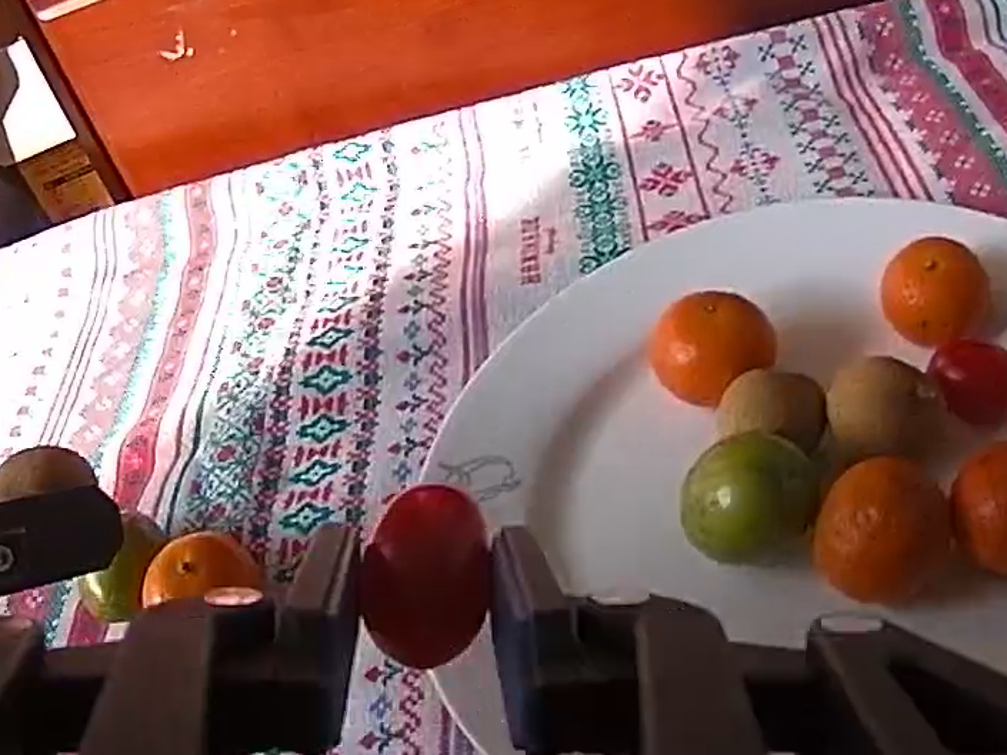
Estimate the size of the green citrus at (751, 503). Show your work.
Physical size ≈ 3.0 cm
Edges: (751, 431), (751, 564)
Size in pixels = 564 - 431 = 133 px
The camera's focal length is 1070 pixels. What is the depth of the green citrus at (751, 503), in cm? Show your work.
Depth = focal length * physical size / size in pixels = 1070 * 3.0 / 133 = 24.1 cm
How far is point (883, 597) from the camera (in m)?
0.206
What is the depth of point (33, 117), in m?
0.618
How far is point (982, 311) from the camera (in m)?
0.250
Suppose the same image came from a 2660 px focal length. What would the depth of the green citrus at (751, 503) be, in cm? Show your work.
Depth = focal length * physical size / size in pixels = 2660 * 3.0 / 133 = 60.0 cm
